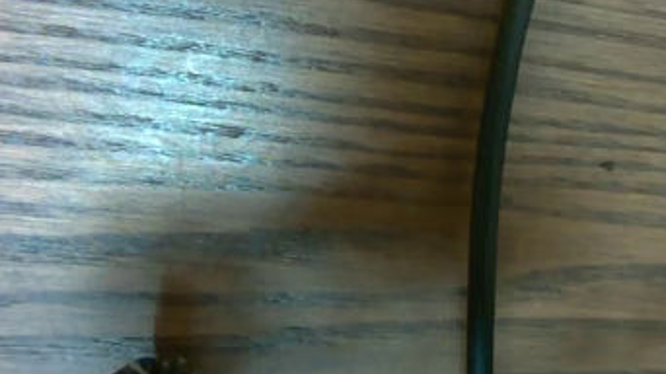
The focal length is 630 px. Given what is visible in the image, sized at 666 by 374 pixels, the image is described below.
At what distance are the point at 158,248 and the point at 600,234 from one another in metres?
0.070

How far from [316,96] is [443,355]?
4.8 cm

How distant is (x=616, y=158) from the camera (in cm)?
9.6

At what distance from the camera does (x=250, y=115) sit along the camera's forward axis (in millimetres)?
95

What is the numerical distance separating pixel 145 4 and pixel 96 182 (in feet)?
0.088

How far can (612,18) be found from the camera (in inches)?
3.55

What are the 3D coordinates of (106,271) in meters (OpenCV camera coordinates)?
(-0.034, 0.013, 0.103)

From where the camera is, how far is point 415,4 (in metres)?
0.090

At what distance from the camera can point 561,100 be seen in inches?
3.70

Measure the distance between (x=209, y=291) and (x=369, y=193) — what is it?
2.9cm

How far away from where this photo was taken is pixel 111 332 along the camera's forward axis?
0.345ft

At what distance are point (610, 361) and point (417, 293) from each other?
0.123ft

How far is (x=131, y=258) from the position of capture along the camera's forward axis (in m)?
0.102

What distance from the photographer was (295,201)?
0.324 feet

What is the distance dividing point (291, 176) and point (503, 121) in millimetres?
33

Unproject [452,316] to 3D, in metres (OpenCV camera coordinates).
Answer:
(0.020, 0.021, 0.104)

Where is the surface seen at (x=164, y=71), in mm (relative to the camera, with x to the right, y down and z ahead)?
(-23, -17, 94)

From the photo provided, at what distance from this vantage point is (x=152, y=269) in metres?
0.102
